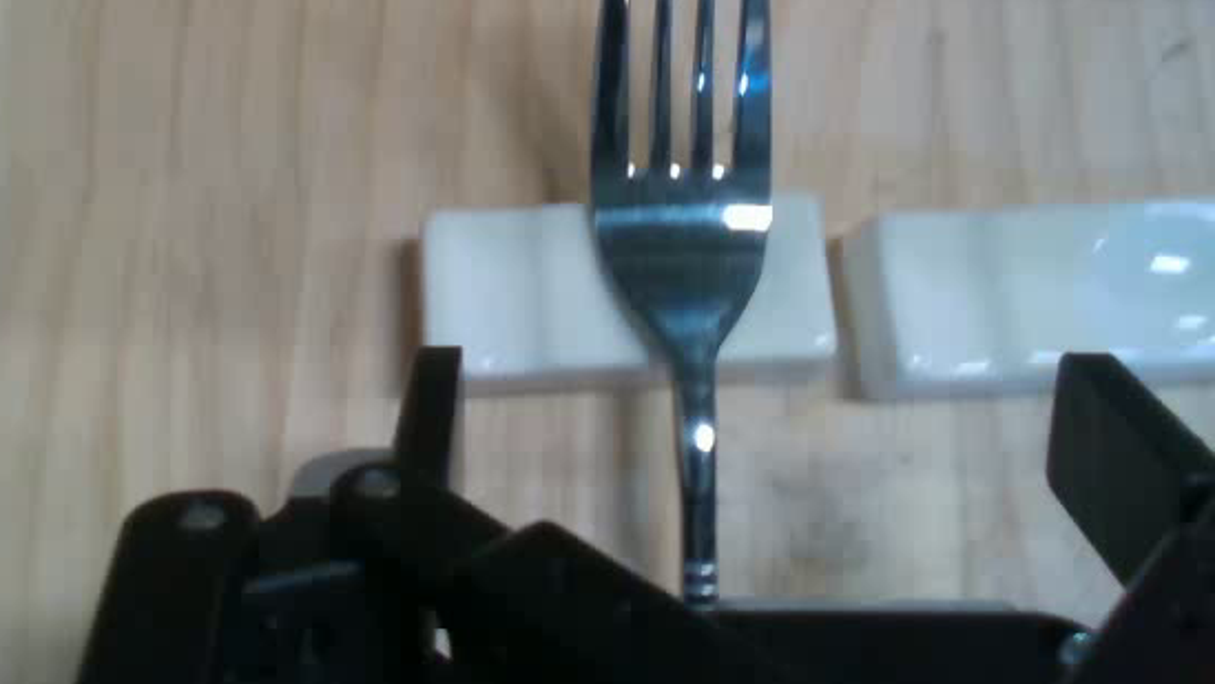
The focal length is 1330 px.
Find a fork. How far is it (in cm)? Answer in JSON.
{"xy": [680, 229], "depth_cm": 23.7}
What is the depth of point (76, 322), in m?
0.25
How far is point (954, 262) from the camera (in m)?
0.24
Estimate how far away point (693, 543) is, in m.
0.22
